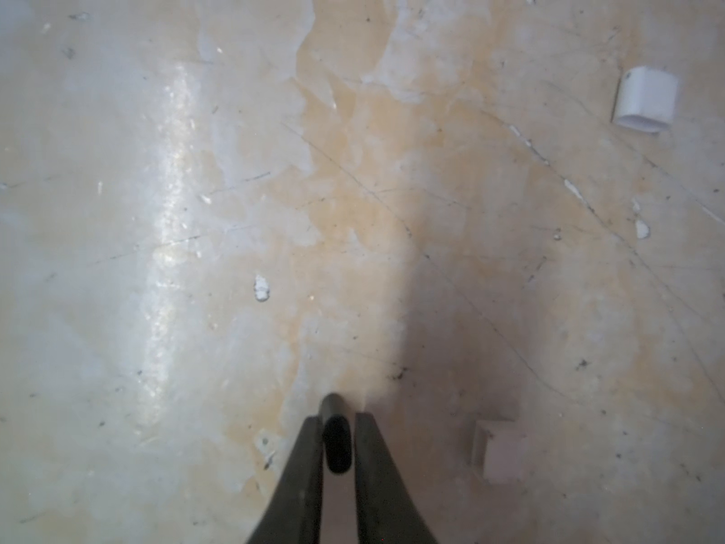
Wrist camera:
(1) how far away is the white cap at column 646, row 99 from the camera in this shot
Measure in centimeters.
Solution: About 10.6 cm
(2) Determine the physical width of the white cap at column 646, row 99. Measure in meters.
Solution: About 0.020 m
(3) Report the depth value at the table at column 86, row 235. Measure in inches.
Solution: About 3.7 in
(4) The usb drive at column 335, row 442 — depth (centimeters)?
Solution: About 9.1 cm
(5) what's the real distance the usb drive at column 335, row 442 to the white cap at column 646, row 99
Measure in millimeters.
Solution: About 151 mm
